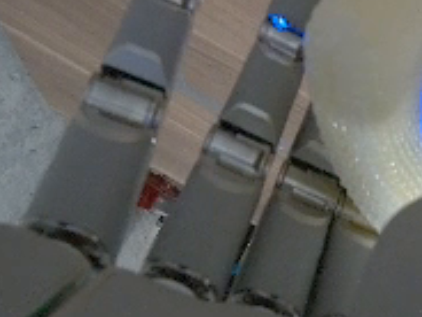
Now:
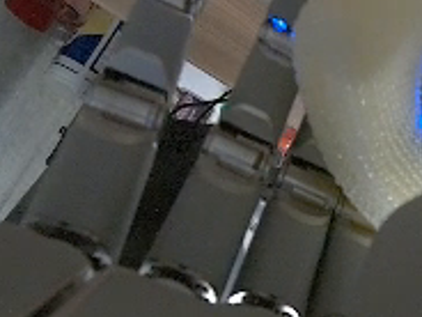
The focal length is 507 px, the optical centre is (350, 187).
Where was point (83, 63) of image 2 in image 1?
hidden
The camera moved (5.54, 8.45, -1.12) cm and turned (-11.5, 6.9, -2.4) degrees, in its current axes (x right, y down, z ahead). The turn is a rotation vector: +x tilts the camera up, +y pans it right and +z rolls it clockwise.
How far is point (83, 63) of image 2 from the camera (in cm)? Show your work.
Same point in image 1: hidden, so can't triangulate
Estimated depth: about 90.4 cm
